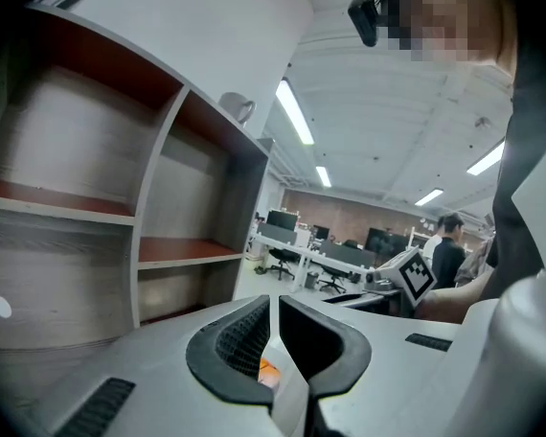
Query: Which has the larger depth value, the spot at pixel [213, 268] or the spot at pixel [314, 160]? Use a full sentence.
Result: When the spot at pixel [213, 268] and the spot at pixel [314, 160] are compared by camera distance, the farther is the spot at pixel [314, 160].
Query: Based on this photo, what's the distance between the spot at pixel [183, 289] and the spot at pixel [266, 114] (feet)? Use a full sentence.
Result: The real-world distance between the spot at pixel [183, 289] and the spot at pixel [266, 114] is approximately 2.2 feet.
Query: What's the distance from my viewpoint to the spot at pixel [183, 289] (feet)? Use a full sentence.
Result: The z-distance from the camera to the spot at pixel [183, 289] is 1.2 feet.
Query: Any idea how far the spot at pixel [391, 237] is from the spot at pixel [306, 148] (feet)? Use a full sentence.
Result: The spot at pixel [391, 237] and the spot at pixel [306, 148] are 11.8 feet apart.
